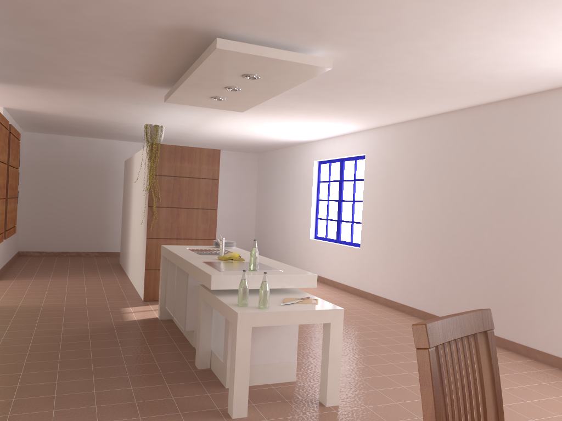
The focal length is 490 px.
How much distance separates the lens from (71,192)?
10.1 metres

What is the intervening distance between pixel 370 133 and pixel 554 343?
3.87m

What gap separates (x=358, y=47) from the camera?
3.58 metres

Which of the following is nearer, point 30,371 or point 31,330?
point 30,371

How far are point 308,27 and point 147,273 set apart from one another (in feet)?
13.1

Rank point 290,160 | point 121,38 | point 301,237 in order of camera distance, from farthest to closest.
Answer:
point 290,160, point 301,237, point 121,38

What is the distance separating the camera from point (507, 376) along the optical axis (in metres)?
4.00

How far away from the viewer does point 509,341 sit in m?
4.77

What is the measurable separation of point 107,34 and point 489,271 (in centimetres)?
421

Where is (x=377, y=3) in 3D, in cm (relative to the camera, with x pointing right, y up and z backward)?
(55, 119, -279)

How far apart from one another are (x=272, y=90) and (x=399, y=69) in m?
1.15

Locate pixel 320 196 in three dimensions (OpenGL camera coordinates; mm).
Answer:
(724, 258, -8983)

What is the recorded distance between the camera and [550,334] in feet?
14.4

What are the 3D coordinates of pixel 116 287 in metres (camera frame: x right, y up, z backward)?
(-2.35, -1.10, -6.97)

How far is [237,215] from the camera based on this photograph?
11.5 metres

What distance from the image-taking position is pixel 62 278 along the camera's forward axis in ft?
24.4

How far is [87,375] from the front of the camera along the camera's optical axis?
139 inches

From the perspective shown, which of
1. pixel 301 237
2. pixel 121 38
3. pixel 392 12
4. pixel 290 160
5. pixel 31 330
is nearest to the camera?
pixel 392 12

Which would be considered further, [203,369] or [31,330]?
[31,330]

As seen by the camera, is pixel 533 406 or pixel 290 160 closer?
pixel 533 406

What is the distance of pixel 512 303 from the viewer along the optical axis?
4.76 m

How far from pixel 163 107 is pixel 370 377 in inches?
168

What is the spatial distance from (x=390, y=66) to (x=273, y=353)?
8.11 ft
